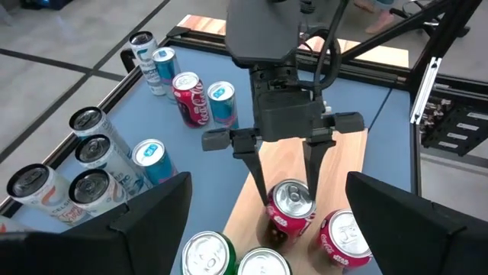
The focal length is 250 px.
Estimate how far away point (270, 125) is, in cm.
22.9
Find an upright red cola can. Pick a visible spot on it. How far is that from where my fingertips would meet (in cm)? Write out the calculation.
Where the fingertips would meet: pixel (268, 181), depth ~ 11.0 cm
Upright red cola can: pixel (290, 206), depth ~ 29.3 cm
Ahead = object depth - fingertip depth = 29.3 - 11.0 = 18.3 cm
Right of the fingertips ~ 4.2 cm
Down from the fingertips ~ 6.2 cm
Total distance = sqrt(ahead**2 + right**2 + down**2) = sqrt(18.3**2 + 4.2**2 + 6.2**2) = 19.8 cm
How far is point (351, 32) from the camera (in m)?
2.201
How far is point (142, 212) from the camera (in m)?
0.068
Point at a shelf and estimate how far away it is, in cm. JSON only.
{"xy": [347, 163], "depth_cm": 46.5}
